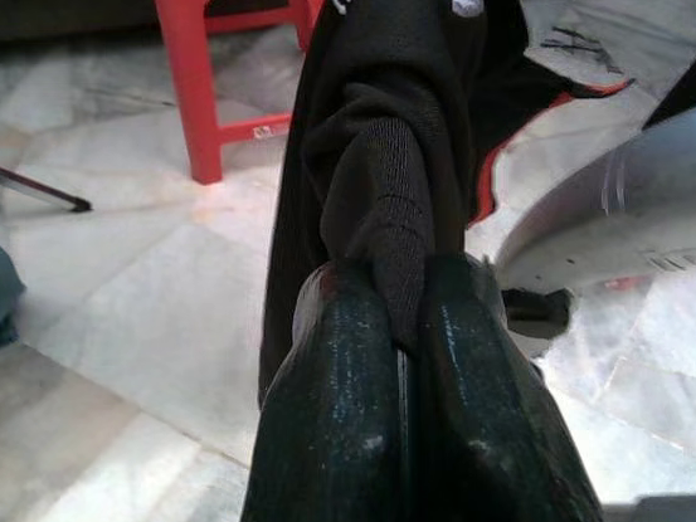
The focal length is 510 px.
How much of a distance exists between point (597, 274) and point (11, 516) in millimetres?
758

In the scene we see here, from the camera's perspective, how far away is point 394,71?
12.9 centimetres

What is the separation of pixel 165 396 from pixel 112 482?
0.127 m

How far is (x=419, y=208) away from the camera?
0.091m

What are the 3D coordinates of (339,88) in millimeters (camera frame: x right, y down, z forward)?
(-3, -47, 137)

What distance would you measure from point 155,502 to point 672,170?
70.4 cm

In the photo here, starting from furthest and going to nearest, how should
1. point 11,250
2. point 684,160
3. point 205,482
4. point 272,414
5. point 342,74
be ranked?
point 11,250, point 205,482, point 684,160, point 342,74, point 272,414

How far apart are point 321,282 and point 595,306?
0.925m

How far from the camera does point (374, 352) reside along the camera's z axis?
6.2cm

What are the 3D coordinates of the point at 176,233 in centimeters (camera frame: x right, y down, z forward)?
(-30.3, -4.8, 88.7)

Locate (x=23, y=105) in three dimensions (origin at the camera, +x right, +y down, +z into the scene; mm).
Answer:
(-649, -312, 993)

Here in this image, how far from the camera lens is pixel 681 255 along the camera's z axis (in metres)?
0.313

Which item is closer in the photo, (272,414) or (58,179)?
(272,414)

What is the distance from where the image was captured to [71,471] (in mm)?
692

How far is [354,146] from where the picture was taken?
0.359 feet

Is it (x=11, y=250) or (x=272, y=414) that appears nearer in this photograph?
(x=272, y=414)

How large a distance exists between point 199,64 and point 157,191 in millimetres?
264

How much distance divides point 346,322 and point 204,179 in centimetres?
92.4

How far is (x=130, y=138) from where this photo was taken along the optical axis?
38.37 inches

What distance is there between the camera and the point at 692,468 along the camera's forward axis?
76.9 centimetres

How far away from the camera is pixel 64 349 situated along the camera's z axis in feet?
2.552

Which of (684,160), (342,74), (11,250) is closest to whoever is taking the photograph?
(342,74)

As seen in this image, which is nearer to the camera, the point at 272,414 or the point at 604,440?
the point at 272,414
